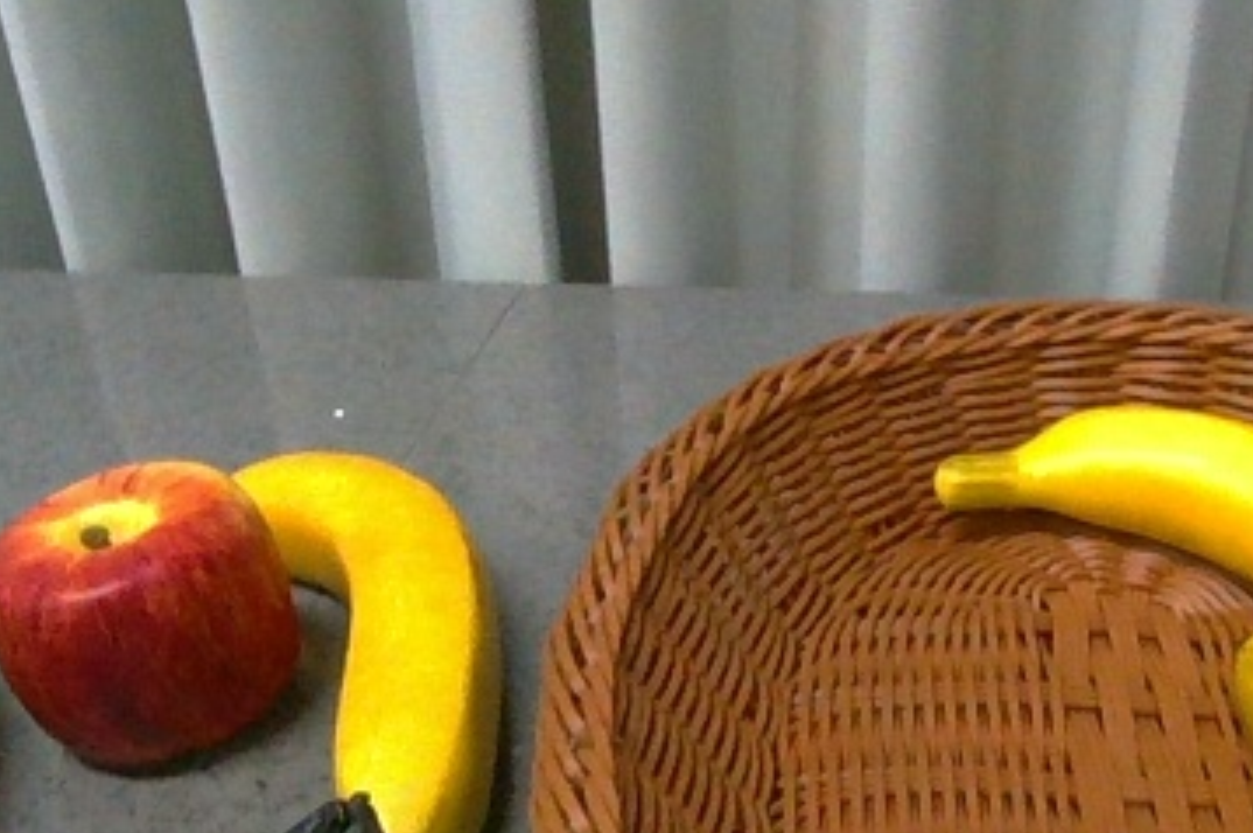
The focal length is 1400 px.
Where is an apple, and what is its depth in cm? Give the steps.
Pixel: (138, 603)
Opposite edges: (78, 485), (209, 748)
Apparent span = sqrt((209 - 78)**2 + (748 - 485)**2) = 294 px
Physical span ~ 7.2 cm
Distance = focal length * physical span / apparent span = 1400 * 7.2 / 294 = 34.3 cm
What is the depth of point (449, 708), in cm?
31.2
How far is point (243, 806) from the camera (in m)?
0.330
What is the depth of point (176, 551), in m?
0.324
